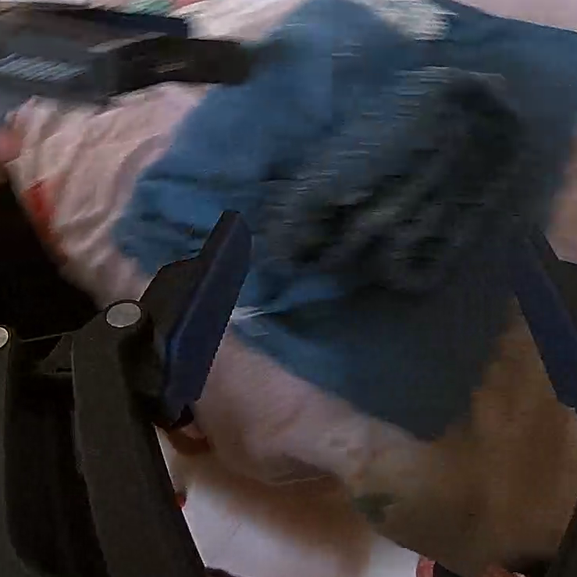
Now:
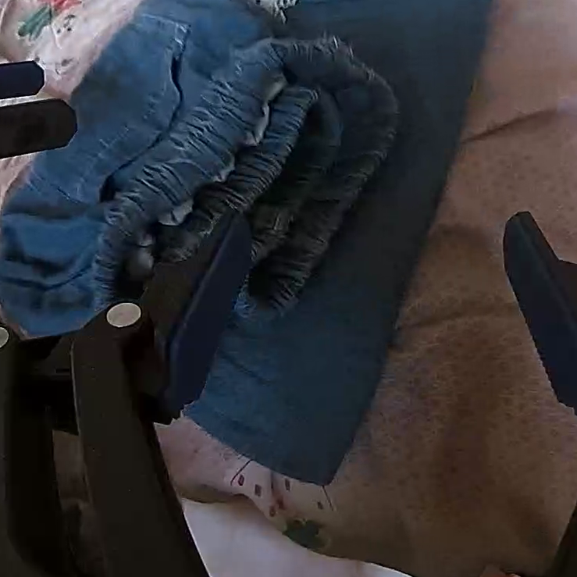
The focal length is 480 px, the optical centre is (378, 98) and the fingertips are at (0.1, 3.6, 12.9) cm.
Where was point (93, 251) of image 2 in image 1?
[247, 222]
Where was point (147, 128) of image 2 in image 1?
[311, 124]
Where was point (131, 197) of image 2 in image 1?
[307, 177]
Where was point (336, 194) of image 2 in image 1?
[477, 200]
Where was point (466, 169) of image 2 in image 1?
[573, 196]
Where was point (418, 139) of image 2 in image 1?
[539, 166]
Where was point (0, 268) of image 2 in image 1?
[137, 227]
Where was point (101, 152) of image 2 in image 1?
[260, 138]
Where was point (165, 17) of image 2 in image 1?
[322, 30]
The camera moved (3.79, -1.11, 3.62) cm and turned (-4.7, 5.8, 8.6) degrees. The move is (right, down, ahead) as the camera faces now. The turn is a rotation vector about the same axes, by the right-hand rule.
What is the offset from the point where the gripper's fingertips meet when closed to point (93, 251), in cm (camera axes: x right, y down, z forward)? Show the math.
Same point in image 1: (247, 222)
Lens distortion: too large to triangulate
Depth by eye ≈ 13.6 cm
Right of the camera ≈ -9.7 cm
Down from the camera ≈ 5.2 cm
From the fingertips = (right, down, depth) - fingertips = (-9.7, 5.2, 13.6) - (0.1, 3.6, 12.9) = (-9.8, 1.6, 0.7) cm
Between the fingers? no
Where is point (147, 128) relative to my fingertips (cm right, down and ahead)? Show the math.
Same point in image 1: (311, 124)
Lens distortion: too large to triangulate
Depth by eye ≈ 17.1 cm
Right of the camera ≈ -9.0 cm
Down from the camera ≈ 1.2 cm
From the fingertips = (right, down, depth) - fingertips = (-9.0, 1.2, 17.1) - (0.1, 3.6, 12.9) = (-9.1, -2.4, 4.2) cm
Between the fingers? no
